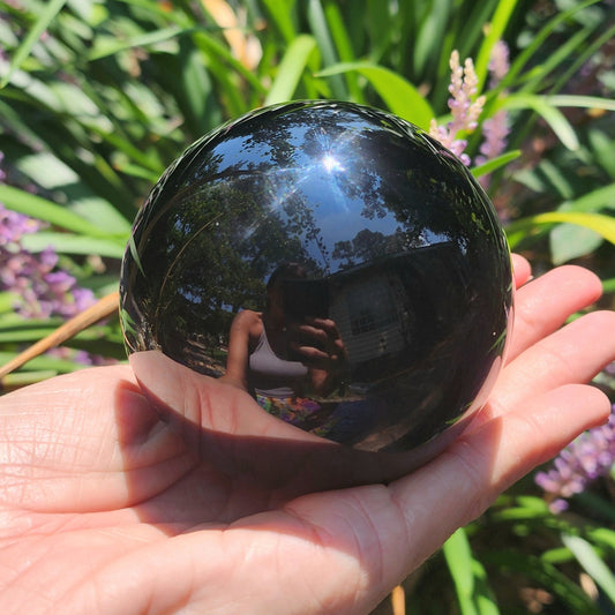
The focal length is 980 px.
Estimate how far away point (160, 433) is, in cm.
30.3
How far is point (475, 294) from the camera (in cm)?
24.2
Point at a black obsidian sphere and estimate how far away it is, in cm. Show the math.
Location: (324, 275)
Edge pixels: (144, 205), (504, 344)
Apparent size = √((504 − 144)² + (344 − 205)²) = 386 px
Actual size ≈ 9.3 cm
Depth = focal length × actual size / apparent size = 980 × 9.3 / 386 = 23.6 cm
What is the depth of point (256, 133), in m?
0.249
